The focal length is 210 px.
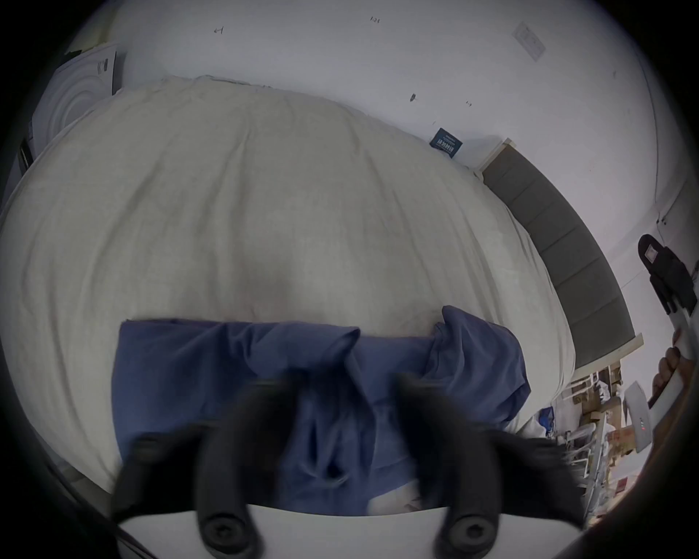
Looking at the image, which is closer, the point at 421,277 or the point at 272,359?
the point at 272,359

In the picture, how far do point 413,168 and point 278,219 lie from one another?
0.431 m

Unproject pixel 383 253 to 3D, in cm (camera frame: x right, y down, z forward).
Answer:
(4.3, -3.4, 26.1)

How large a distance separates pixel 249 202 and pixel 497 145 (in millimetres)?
1388

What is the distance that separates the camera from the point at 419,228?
1.083 ft

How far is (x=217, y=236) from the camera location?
6.86 inches

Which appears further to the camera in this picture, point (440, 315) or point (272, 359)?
point (440, 315)

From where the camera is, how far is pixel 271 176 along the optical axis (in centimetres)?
24.3

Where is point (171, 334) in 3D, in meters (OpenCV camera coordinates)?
(-0.125, 0.038, 0.107)

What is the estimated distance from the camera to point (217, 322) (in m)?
0.139

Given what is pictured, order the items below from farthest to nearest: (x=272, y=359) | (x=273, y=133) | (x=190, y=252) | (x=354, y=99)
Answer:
(x=354, y=99) > (x=273, y=133) > (x=190, y=252) > (x=272, y=359)

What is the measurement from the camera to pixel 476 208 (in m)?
0.547

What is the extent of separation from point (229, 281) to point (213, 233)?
57 millimetres

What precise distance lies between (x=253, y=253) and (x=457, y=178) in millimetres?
775

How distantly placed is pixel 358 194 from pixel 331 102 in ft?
2.306

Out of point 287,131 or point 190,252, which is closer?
point 190,252

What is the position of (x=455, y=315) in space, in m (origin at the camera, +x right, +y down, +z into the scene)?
(0.106, 0.035, 0.189)

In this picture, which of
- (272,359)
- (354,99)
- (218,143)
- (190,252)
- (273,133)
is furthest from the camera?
(354,99)

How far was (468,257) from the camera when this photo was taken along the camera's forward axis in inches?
14.38

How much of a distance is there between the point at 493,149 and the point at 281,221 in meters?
1.363

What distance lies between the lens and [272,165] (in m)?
0.256

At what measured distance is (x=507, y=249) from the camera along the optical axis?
0.510 metres

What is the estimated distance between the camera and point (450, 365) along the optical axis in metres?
0.157
